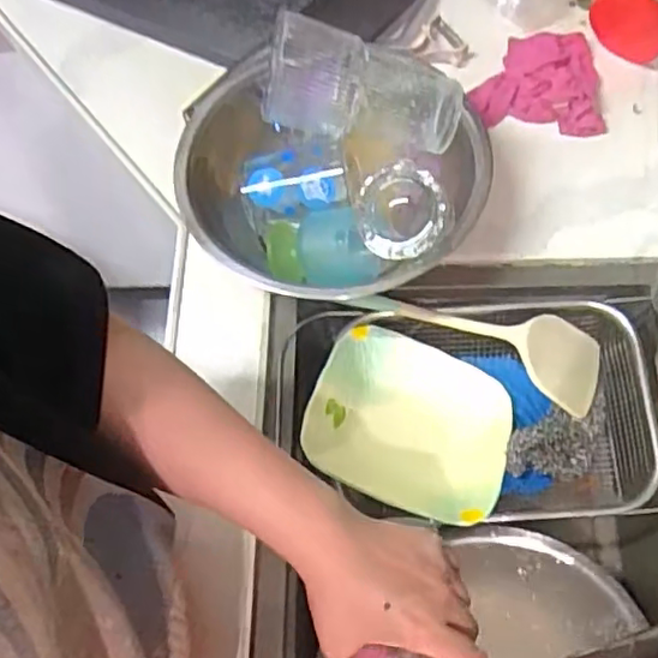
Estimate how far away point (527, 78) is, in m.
0.754
